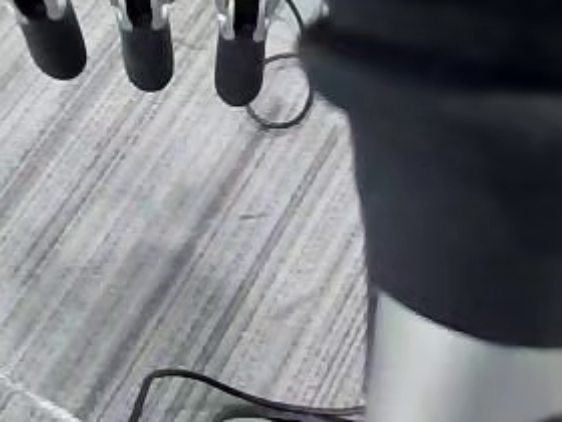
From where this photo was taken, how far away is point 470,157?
6.9 centimetres
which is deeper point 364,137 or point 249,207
Point 249,207
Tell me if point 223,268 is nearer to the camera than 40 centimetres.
No
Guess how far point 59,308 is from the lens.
55.5 centimetres
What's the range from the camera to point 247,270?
57.9 centimetres
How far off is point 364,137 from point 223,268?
52.5 centimetres
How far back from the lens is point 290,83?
66.0 centimetres
